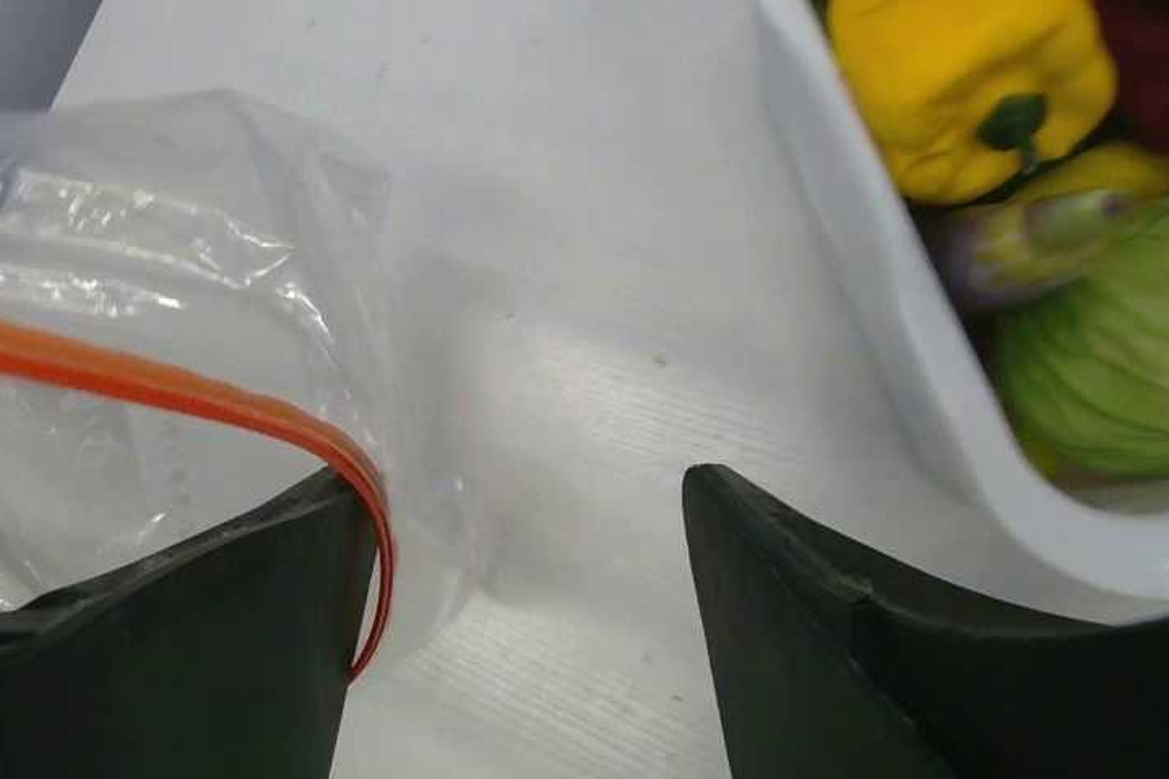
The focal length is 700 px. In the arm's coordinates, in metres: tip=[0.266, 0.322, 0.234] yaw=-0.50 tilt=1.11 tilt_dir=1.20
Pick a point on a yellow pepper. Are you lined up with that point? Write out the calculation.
Yellow pepper: at (981, 80)
Spot straight below the gripper: (644, 515)
Offset right in the picture ≈ 0.121 m
Offset up in the picture ≈ 0.122 m
Picture right, in the arm's axes = (cos(yaw), sin(yaw)) = (cos(-0.50), sin(-0.50)) = (0.878, -0.479)
Picture up, in the arm's axes = (-sin(yaw), cos(yaw)) = (0.479, 0.878)
Move = offset right × picture right + offset up × picture up = 0.121 × (0.878, -0.479) + 0.122 × (0.479, 0.878) = (0.165, 0.049) m
New position = tip + move = (0.266, 0.322) + (0.165, 0.049) = (0.431, 0.371) m
Distance to move = √(0.165² + 0.049²) = 0.172 m
Lined up (within 0.02 m)? 0.172 ≥ 0.02, so no
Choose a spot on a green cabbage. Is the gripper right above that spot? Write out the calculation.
Green cabbage: at (1114, 357)
Spot straight below the gripper: (644, 515)
Offset right in the picture ≈ 0.157 m
Offset up in the picture ≈ 0.040 m
Picture right, in the arm's axes = (cos(yaw), sin(yaw)) = (cos(-0.50), sin(-0.50)) = (0.878, -0.479)
Picture up, in the arm's axes = (-sin(yaw), cos(yaw)) = (0.479, 0.878)
Move = offset right × picture right + offset up × picture up = 0.157 × (0.878, -0.479) + 0.040 × (0.479, 0.878) = (0.157, -0.040) m
New position = tip + move = (0.266, 0.322) + (0.157, -0.040) = (0.423, 0.282) m
Distance to move = √(0.157² + (-0.040)²) = 0.162 m
Lined up (within 0.02 m)? 0.162 ≥ 0.02, so no
